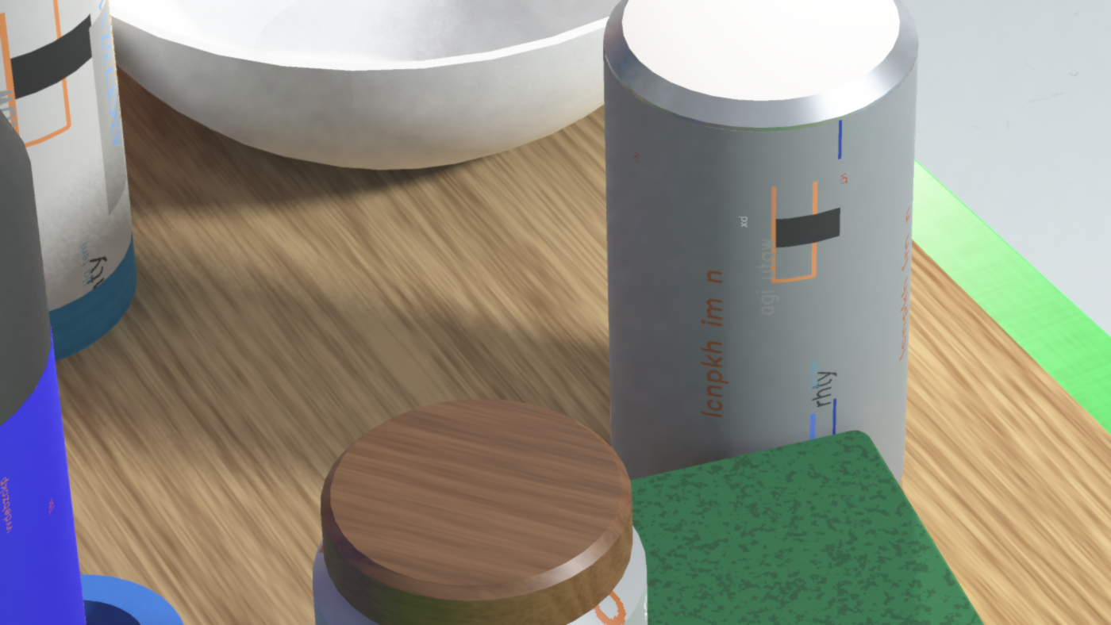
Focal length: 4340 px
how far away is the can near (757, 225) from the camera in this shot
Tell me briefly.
Maybe 90.0 cm.

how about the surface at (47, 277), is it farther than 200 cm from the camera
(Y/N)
N

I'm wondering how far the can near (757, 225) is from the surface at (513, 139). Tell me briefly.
Estimated: 15.5 cm.

